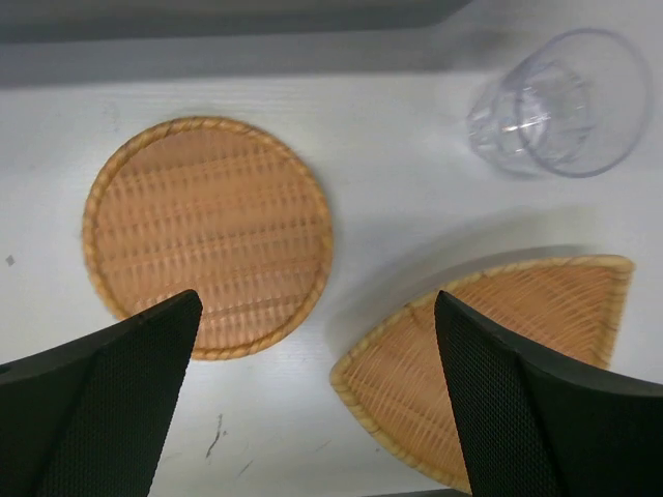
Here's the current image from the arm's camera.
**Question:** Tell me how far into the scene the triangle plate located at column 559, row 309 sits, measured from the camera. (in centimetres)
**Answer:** About 31.2 cm

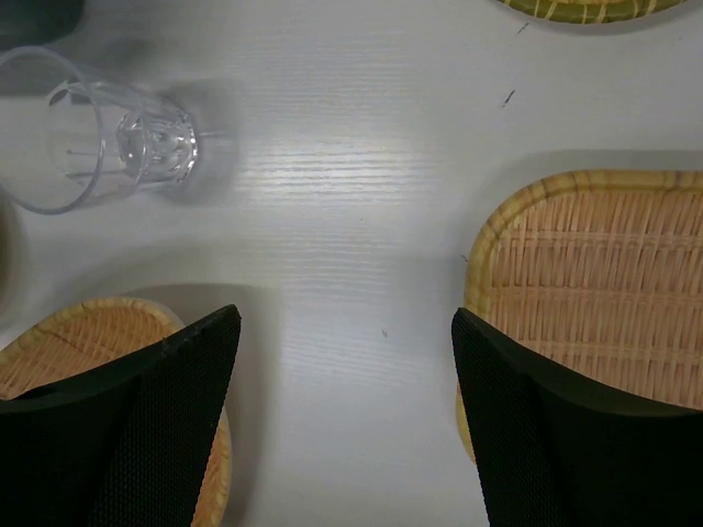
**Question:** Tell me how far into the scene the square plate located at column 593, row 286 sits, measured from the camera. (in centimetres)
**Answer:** About 23.4 cm

